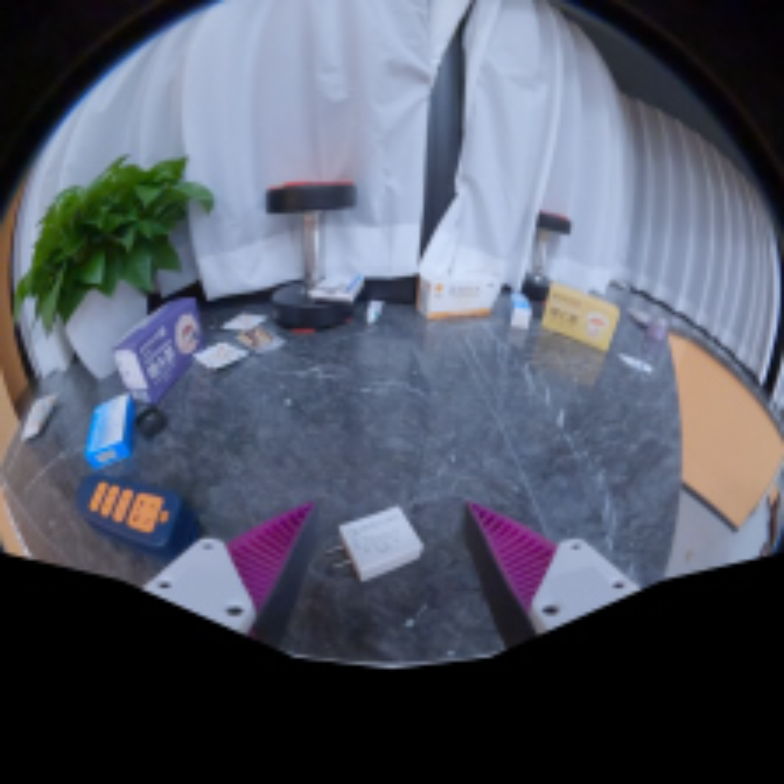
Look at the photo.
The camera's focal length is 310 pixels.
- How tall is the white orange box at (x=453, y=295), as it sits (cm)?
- It's 7.7 cm tall.
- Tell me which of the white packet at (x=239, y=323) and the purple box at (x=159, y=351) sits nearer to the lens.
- Looks like the purple box.
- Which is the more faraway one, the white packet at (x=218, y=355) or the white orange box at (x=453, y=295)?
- The white orange box lies farther out.
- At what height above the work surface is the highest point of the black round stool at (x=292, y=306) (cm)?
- It reaches 25.8 cm.
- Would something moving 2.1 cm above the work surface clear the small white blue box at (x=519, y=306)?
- no
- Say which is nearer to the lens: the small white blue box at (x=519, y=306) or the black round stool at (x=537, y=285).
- The small white blue box sits closer.
